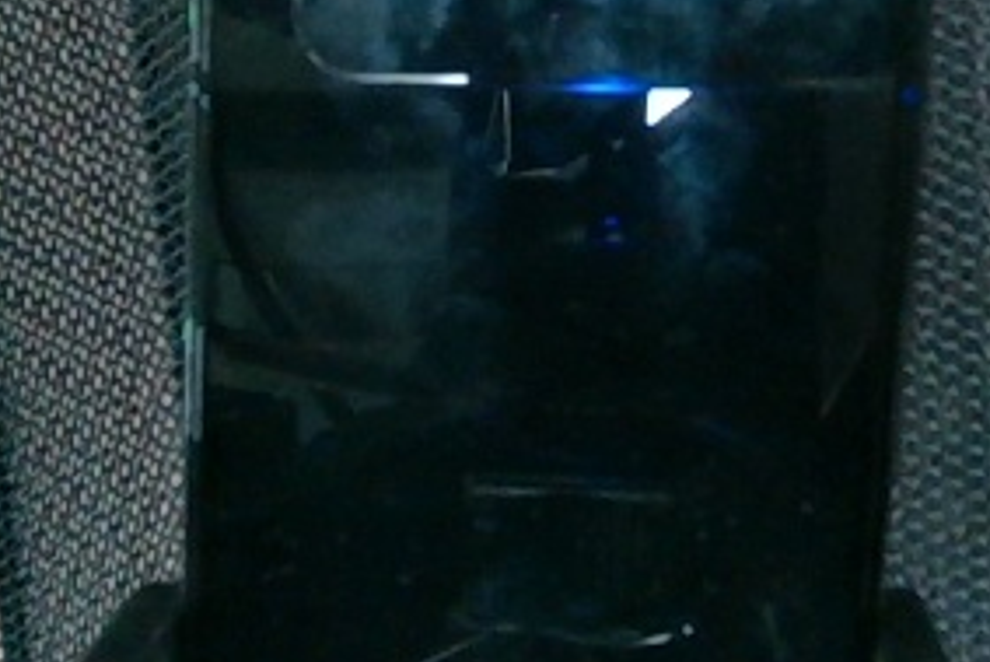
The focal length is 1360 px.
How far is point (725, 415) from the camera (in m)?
0.14
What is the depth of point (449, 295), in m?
0.13
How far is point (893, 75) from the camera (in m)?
0.13
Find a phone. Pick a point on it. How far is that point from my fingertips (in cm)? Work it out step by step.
Where the fingertips would meet: at (539, 639), depth ≈ 16.4 cm
Phone: at (554, 183), depth ≈ 13.1 cm
Ahead = object depth − fingertip depth = 13.1 − 16.4 = -3.3 cm
Right of the fingertips ≈ 0.4 cm
Down from the fingertips ≈ -5.6 cm
Distance = √(ahead² + right² + down²) = √((-3.3)² + 0.4² + (-5.6)²) = 6.5 cm
